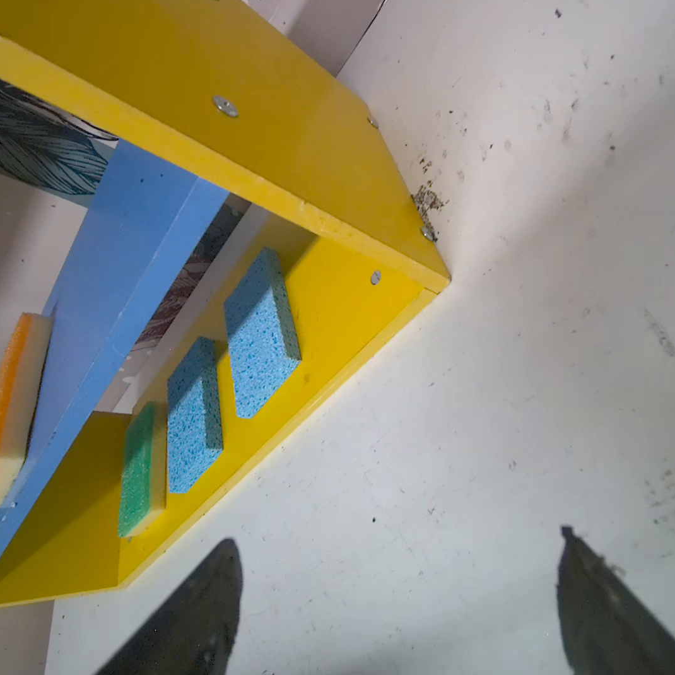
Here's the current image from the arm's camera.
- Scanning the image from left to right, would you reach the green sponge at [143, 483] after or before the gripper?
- Before
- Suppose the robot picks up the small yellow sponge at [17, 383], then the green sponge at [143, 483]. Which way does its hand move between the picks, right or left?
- Right
